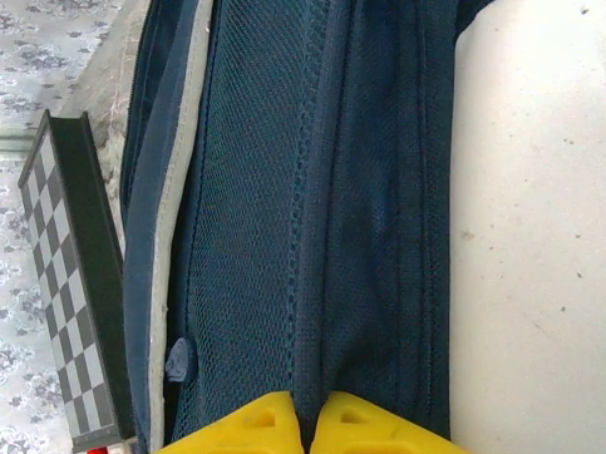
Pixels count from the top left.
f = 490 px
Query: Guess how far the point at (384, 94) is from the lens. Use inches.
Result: 3.8in from the camera.
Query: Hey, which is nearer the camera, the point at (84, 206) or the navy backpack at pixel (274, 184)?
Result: The navy backpack at pixel (274, 184), it seems.
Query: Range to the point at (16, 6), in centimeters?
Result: The camera is 46.3cm from the point at (16, 6).
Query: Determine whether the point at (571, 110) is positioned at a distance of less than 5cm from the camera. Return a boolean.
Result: False
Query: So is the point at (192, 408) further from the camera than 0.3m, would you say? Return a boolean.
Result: False
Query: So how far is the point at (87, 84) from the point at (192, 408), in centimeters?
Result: Around 53.8cm, point to point.
